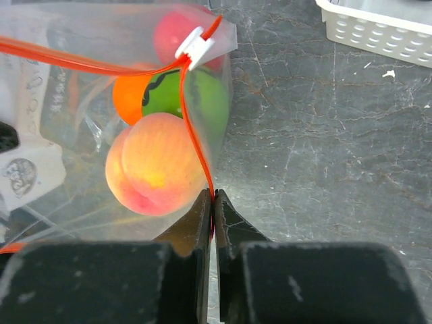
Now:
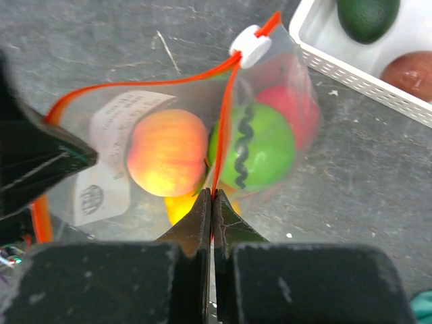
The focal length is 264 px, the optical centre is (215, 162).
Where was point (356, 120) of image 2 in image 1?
[427, 105]
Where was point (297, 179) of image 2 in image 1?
[349, 190]
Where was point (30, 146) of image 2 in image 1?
moved
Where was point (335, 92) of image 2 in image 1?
[392, 73]
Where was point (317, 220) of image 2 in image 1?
[384, 245]
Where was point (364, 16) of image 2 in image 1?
out of view
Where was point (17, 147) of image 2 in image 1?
moved
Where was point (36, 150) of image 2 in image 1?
moved
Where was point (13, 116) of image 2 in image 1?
moved
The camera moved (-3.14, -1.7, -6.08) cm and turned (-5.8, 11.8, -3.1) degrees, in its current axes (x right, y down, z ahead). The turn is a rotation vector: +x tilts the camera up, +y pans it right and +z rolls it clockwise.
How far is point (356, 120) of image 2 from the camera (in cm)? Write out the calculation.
Same point in image 1: (427, 105)
Lens distortion: small
With the camera's turn undone = (427, 105) rotated by (5.8, -11.8, 3.1) degrees = (356, 95)
Disparity in y = 95 - 120 = -25 px
Pixels from centre = 95 - 162 = -67 px
Depth = (focal length * move down - pixels from centre * move ahead) / disparity = (264 * (-1.7) - (-67) * (-6.08)) / (-25) = (-448.8 - 407.36) / (-25) = -856.16 / (-25) = 34.2 cm
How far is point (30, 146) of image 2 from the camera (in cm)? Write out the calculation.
Same point in image 1: it moved, so can't triangulate
Depth by eye: about 15.1 cm
